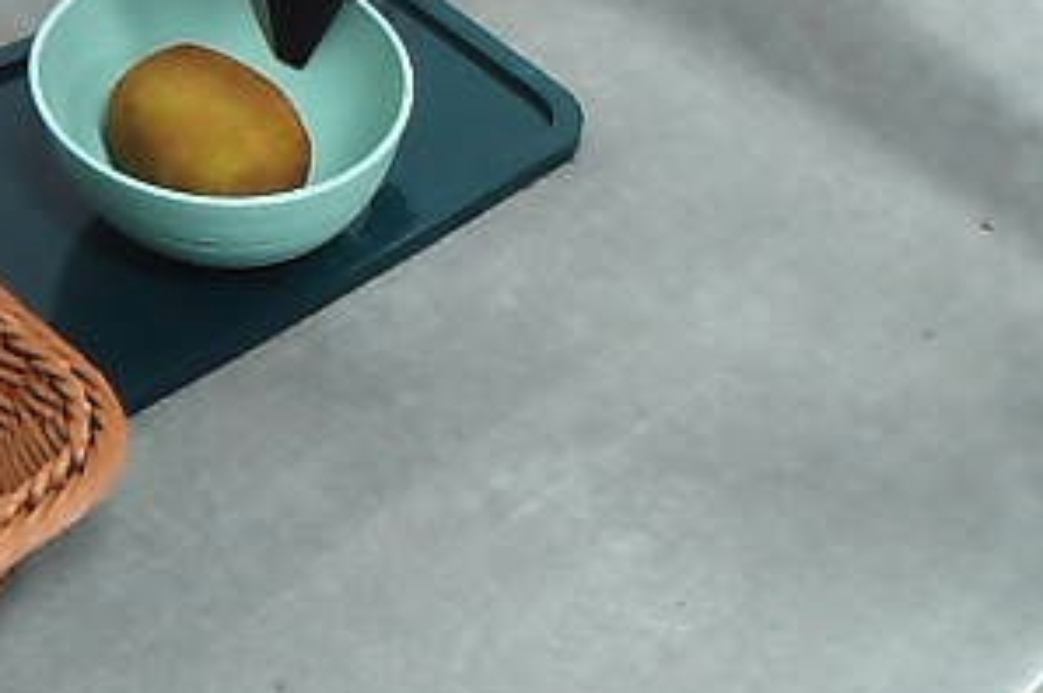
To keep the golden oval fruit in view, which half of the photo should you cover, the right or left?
right
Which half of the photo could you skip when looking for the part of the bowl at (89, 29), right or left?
right
